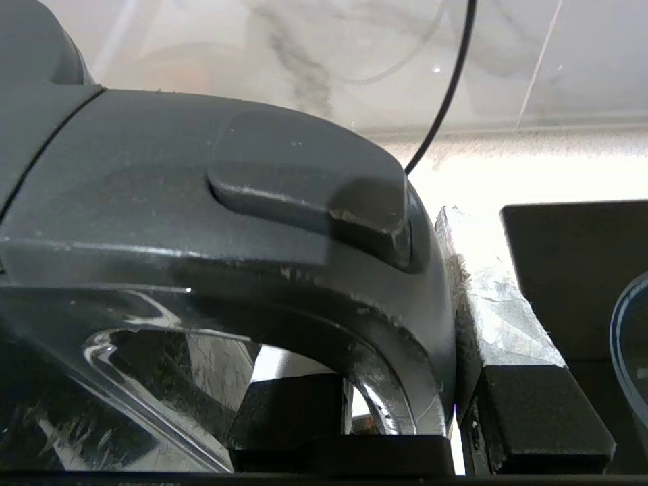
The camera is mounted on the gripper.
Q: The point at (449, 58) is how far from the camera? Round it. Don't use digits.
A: thirty-eight centimetres
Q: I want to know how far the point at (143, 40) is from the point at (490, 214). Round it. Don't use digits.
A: thirty-six centimetres
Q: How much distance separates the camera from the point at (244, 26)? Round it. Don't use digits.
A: thirty-six centimetres
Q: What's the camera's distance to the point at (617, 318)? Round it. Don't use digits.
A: thirty-seven centimetres
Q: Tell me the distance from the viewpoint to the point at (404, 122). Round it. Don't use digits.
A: forty-five centimetres
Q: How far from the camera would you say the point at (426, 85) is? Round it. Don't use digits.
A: forty-one centimetres
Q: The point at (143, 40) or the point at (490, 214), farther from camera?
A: the point at (490, 214)
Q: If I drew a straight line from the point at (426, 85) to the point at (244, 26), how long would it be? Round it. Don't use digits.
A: seventeen centimetres
